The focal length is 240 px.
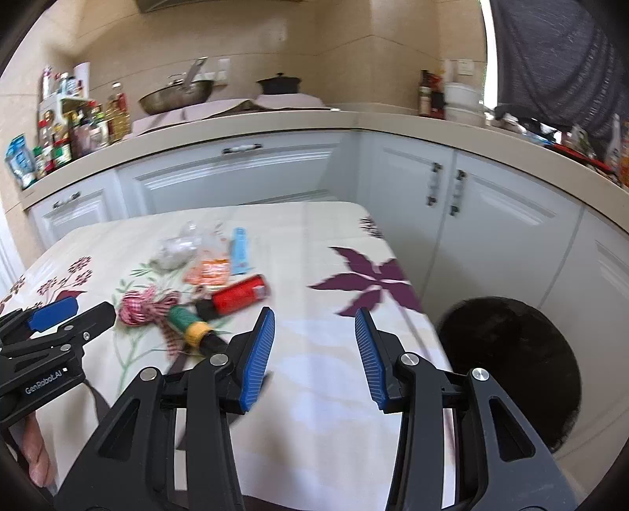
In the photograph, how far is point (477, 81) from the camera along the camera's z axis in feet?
2.304

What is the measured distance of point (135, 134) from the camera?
21.62 inches

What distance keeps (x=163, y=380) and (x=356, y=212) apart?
0.379 meters

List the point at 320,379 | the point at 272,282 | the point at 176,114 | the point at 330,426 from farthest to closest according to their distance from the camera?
the point at 176,114 → the point at 272,282 → the point at 320,379 → the point at 330,426

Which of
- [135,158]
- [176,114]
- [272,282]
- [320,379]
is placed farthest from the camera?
[176,114]

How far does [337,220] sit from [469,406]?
1.108 ft

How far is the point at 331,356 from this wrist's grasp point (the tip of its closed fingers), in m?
0.062

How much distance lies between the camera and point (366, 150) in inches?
30.94

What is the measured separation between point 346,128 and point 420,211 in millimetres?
377

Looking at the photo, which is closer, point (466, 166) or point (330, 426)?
point (330, 426)

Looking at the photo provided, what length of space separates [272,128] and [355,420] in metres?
0.718

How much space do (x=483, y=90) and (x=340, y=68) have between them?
674 millimetres

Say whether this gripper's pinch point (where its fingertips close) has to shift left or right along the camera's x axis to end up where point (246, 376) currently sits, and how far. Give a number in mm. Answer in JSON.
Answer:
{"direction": "left", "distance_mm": 24}

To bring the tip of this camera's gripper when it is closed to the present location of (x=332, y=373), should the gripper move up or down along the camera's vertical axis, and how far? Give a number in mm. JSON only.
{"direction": "down", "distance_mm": 50}

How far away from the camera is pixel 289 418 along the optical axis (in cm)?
13.1

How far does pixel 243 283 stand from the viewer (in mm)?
214

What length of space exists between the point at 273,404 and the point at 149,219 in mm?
447

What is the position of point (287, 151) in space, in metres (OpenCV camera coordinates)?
(-0.089, -0.321, 0.715)

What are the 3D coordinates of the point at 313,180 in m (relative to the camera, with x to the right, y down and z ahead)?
(-0.008, -0.252, 0.808)

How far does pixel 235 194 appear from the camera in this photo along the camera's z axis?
0.710 meters

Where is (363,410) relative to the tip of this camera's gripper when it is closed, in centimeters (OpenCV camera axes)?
(3.1, 6.7, 0.5)

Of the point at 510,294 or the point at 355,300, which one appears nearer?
the point at 355,300

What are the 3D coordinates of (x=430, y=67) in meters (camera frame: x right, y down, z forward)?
(0.549, -0.889, 0.802)

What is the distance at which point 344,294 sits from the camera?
23.3 centimetres

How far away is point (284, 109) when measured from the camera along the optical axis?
0.662 meters

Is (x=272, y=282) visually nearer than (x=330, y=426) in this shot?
No

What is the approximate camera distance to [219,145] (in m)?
0.610
